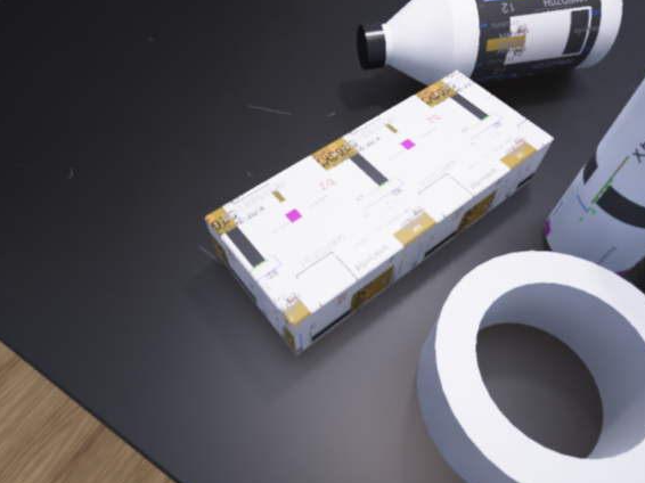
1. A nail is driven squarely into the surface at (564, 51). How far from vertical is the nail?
88 deg.
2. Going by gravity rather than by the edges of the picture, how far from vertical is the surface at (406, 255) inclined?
0 deg.
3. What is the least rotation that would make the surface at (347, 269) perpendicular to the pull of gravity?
0 deg.
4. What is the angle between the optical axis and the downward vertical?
32 deg.
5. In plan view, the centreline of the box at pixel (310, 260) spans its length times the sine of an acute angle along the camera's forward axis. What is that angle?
38 deg.
